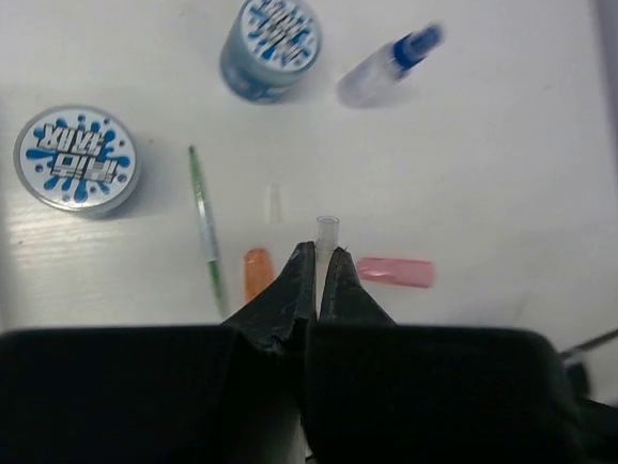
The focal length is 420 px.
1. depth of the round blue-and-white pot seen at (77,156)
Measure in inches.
9.5 inches.
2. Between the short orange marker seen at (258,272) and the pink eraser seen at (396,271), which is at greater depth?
The pink eraser.
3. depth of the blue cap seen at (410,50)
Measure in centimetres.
30.8 centimetres.
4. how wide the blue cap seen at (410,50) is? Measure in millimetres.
19 millimetres.
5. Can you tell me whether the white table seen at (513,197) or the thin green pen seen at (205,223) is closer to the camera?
The thin green pen.
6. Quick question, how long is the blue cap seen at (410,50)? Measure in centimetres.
4.1 centimetres.
